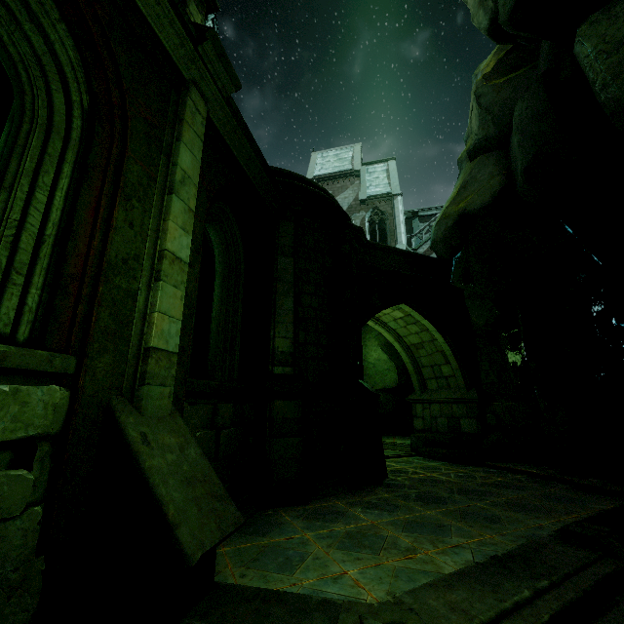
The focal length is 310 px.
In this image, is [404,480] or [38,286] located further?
[404,480]

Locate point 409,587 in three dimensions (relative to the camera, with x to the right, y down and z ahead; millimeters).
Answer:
(1023, 2905, 3291)

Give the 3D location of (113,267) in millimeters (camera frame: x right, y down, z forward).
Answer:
(-2151, -481, 3383)

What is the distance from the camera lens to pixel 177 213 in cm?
422

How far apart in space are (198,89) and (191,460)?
17.7ft

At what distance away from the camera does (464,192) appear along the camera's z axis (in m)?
12.0

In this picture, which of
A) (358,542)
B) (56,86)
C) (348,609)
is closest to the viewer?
(348,609)

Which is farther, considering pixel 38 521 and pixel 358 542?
pixel 358 542

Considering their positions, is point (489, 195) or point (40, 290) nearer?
point (40, 290)

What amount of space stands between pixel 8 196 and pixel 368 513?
6633mm

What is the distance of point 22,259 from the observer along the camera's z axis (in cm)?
297

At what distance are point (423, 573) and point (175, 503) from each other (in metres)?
2.89

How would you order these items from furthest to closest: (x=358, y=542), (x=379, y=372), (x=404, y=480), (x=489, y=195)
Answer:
1. (x=379, y=372)
2. (x=489, y=195)
3. (x=404, y=480)
4. (x=358, y=542)

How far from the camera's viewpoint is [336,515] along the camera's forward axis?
5453mm

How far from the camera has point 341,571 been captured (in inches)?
142

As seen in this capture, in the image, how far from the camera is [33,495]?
2.56 meters

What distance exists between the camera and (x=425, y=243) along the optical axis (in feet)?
91.2

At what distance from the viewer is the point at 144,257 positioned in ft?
12.5

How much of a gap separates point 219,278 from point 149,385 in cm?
378

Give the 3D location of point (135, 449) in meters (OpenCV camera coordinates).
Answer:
(-1.69, 1.32, 2.98)

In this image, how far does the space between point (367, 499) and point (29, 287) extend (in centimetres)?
651

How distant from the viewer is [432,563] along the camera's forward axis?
3797 millimetres

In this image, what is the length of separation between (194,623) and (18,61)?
5698 mm
